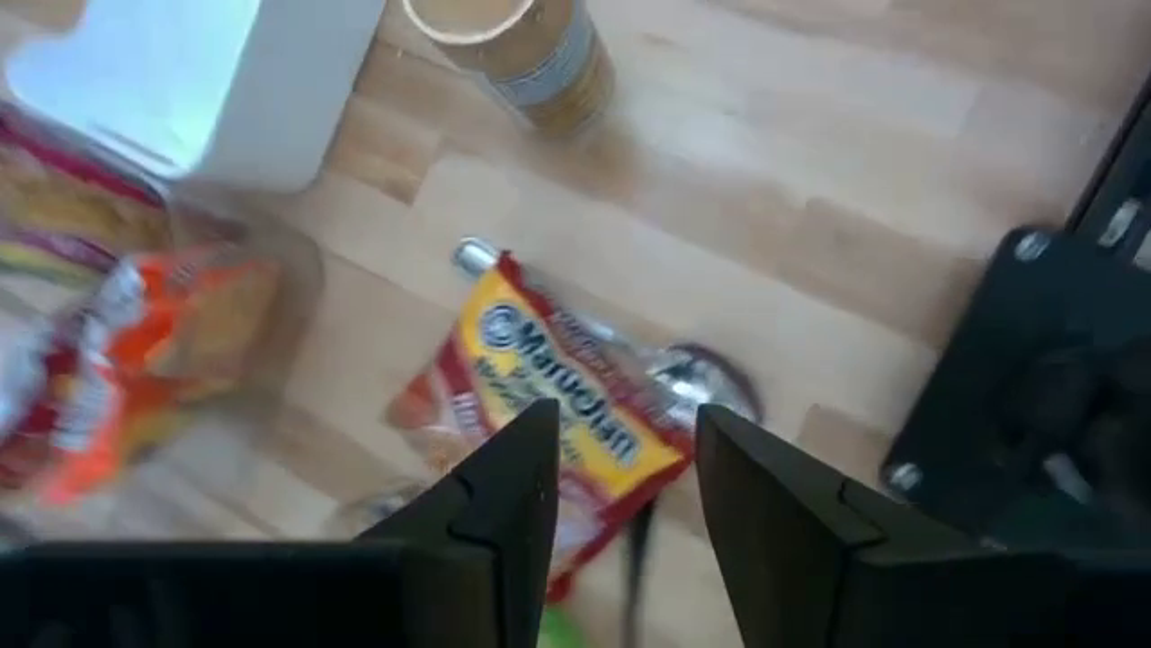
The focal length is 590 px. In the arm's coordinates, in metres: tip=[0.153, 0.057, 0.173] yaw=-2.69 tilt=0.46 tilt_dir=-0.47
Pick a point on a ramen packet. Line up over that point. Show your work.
Ramen packet: at (522, 353)
Going straight down, the gripper lands at: (703, 366)
Offset right in the picture ≈ -0.080 m
Offset up in the picture ≈ 0.005 m
Picture right, in the arm's axes = (cos(yaw), sin(yaw)) = (cos(-2.69), sin(-2.69)) = (-0.900, -0.436)
Picture up, in the arm's axes = (-sin(yaw), cos(yaw)) = (0.436, -0.900)
Move = offset right * picture right + offset up * picture up = -0.080 * (-0.900, -0.436) + 0.005 * (0.436, -0.900) = (0.074, 0.030) m
New position = tip + move = (0.153, 0.057) + (0.074, 0.030) = (0.227, 0.087) m
Distance to move = sqrt(0.074^2 + 0.030^2) = 0.080 m
Lined up to begin with (within 0.02 m)? 0.080 >= 0.02, so no
